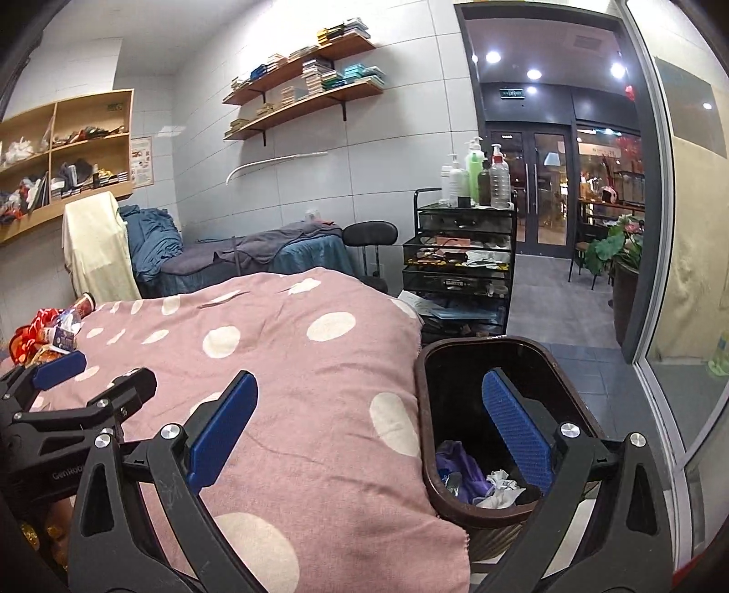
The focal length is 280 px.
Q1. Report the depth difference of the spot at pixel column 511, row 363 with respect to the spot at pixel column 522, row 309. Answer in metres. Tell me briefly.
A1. I'd say -1.73 metres.

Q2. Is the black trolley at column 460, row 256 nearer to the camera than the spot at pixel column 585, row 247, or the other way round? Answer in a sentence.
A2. The black trolley at column 460, row 256 is closer to the camera.

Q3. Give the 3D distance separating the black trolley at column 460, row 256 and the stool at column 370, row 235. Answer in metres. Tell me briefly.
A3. approx 0.76 metres

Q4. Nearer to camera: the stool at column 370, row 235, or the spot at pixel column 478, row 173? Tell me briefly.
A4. the spot at pixel column 478, row 173

